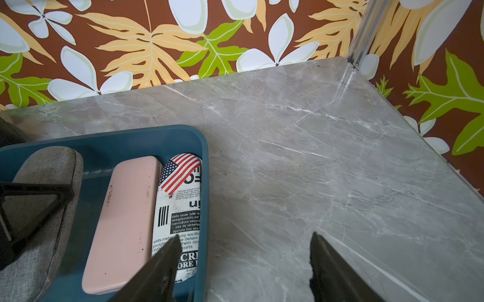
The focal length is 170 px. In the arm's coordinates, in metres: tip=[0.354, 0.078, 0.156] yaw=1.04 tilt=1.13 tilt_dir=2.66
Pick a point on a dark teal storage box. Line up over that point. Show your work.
Dark teal storage box: at (108, 148)
Spot straight below the gripper: (251, 272)
Error right in the image ≈ -0.222 m
Error up in the image ≈ 0.147 m
Image right, in the arm's axes = (cos(yaw), sin(yaw)) = (cos(1.04), sin(1.04)) = (0.506, 0.862)
Image up, in the arm's axes = (-sin(yaw), cos(yaw)) = (-0.862, 0.506)
Move = error right * image right + error up * image up = -0.222 * (0.506, 0.862) + 0.147 * (-0.862, 0.506) = (-0.239, -0.117) m
Target = tip + move = (0.354, 0.078) + (-0.239, -0.117) = (0.115, -0.039) m
Length of the move = sqrt((-0.239)^2 + (-0.117)^2) = 0.266 m
Lined up before the move (within 0.02 m)? 0.266 >= 0.02, so no
